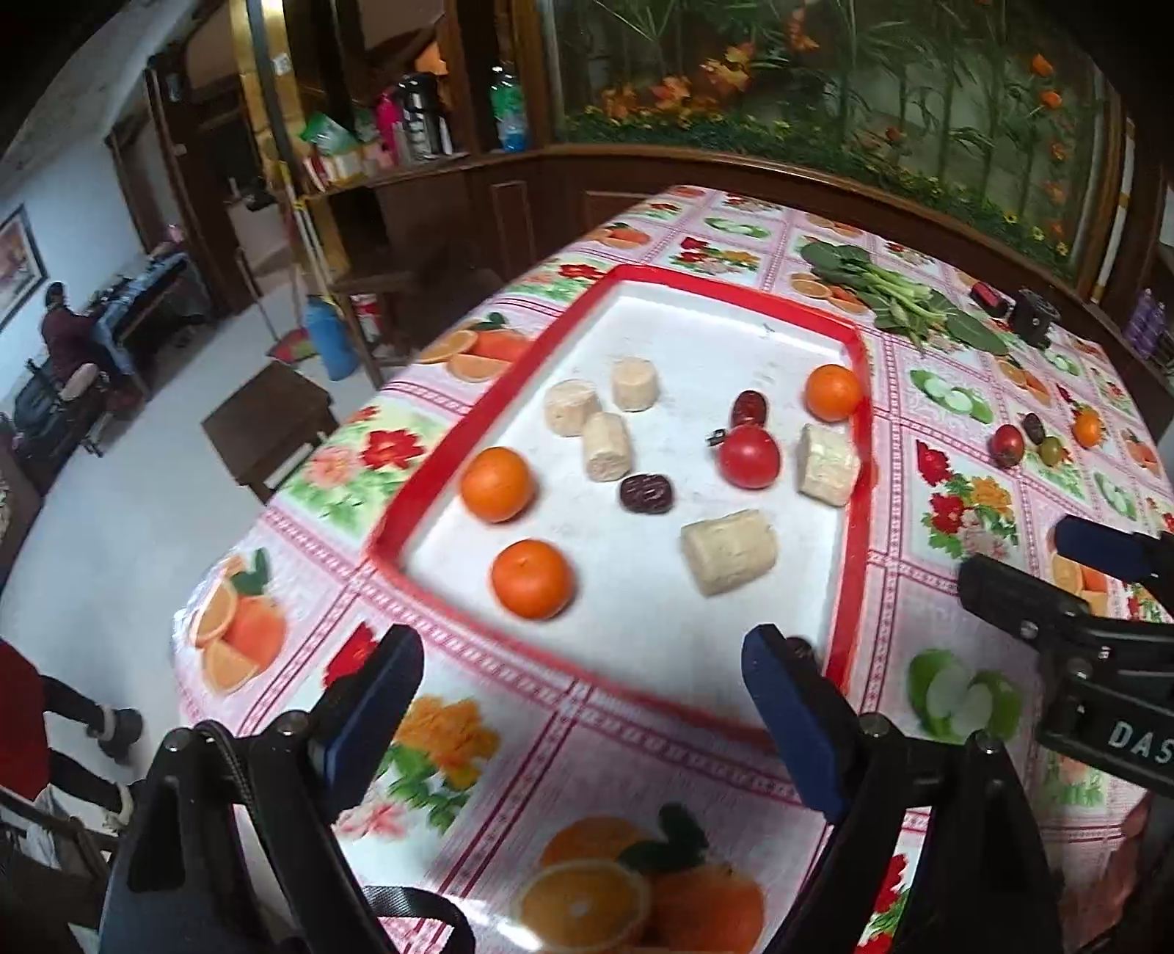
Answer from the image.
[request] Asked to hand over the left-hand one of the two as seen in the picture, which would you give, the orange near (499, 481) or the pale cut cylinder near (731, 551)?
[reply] The orange
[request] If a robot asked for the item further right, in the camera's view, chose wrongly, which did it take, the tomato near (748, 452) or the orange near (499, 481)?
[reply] The orange
